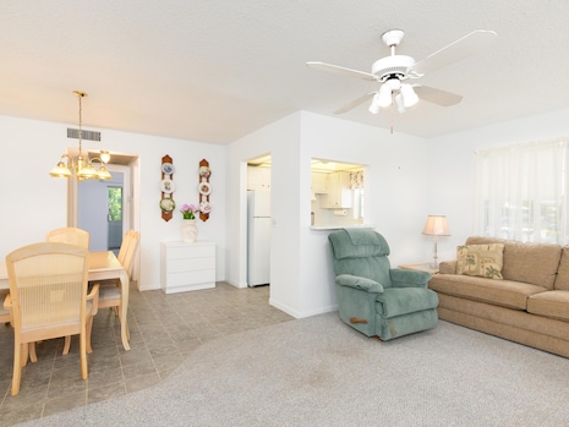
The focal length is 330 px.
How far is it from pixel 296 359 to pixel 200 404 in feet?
2.93

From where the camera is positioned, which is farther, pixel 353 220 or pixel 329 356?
pixel 353 220

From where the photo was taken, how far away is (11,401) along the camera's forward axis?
6.94ft

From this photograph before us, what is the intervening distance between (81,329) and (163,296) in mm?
2356

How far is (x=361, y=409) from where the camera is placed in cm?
200

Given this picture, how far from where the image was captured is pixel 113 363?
2.65 meters

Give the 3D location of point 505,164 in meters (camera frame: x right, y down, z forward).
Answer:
(2.80, -0.61, 4.04)

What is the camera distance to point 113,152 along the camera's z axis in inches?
189

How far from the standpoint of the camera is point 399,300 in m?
2.98

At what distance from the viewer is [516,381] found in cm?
230

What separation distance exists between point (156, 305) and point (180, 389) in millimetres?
2237

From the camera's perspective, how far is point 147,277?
512 cm

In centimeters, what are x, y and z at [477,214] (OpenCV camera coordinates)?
(261, 2, 431)

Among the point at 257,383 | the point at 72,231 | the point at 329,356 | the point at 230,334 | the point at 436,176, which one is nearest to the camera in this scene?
the point at 257,383

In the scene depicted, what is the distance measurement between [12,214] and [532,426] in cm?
556

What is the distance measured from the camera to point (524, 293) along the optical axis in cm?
297

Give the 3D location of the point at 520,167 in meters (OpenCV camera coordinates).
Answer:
(2.88, -0.56, 3.90)

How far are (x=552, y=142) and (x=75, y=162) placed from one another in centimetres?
657

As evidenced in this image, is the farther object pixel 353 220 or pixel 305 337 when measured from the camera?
pixel 353 220

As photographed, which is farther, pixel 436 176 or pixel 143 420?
pixel 436 176

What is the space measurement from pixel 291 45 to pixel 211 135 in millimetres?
2882

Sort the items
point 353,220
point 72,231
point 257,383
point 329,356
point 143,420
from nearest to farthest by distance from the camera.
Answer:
point 143,420
point 257,383
point 329,356
point 72,231
point 353,220

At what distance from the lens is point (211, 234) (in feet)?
18.3
